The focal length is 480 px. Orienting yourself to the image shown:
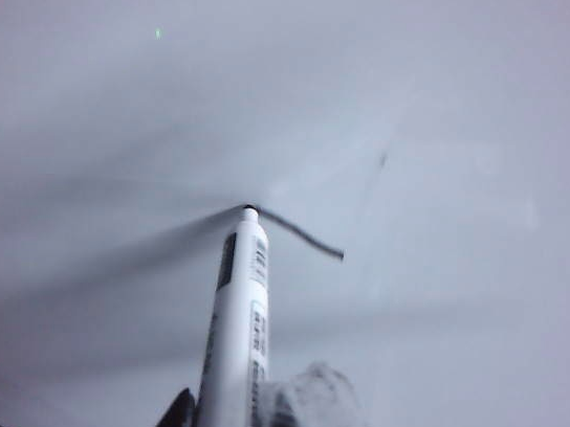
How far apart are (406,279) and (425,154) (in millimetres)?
52

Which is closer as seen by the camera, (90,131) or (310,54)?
(310,54)

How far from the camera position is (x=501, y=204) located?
15.5 cm

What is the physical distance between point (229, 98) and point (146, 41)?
37mm

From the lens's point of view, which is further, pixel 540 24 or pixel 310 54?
pixel 310 54

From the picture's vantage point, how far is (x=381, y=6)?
0.140 meters

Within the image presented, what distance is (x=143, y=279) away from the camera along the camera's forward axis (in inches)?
9.32

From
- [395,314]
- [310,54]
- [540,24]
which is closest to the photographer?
[540,24]

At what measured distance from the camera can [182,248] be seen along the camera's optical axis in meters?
0.216

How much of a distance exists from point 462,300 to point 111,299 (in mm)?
176

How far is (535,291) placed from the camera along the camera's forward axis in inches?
6.53

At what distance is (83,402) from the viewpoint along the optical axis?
322mm

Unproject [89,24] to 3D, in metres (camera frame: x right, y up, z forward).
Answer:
(-0.073, 0.070, 0.177)

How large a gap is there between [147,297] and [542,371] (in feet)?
0.584

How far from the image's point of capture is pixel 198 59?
0.168m

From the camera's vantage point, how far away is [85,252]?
24.2cm

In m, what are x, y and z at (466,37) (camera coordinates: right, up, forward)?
(0.051, 0.050, 0.136)

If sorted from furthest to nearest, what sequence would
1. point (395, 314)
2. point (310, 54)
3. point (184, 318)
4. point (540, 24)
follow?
point (184, 318)
point (395, 314)
point (310, 54)
point (540, 24)

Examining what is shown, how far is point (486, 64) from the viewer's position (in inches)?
5.42

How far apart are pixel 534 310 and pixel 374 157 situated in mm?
78

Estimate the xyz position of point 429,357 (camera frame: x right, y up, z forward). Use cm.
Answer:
(5.9, -5.9, 19.6)

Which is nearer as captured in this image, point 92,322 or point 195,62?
point 195,62
